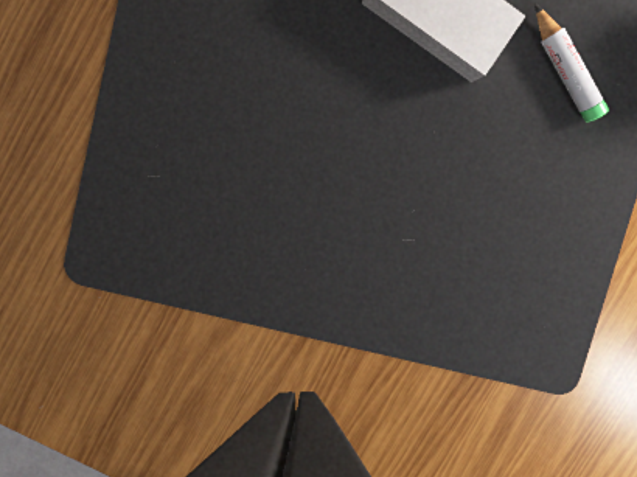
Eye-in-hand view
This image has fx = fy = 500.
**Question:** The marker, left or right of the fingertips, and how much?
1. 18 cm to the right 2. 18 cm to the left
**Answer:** 1.

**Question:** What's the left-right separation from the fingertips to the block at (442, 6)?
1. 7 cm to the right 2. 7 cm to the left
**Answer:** 1.

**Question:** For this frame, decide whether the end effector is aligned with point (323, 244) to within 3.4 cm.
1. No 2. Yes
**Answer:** 1.

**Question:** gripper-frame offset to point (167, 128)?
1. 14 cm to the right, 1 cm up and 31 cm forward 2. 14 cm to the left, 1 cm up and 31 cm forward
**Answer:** 2.

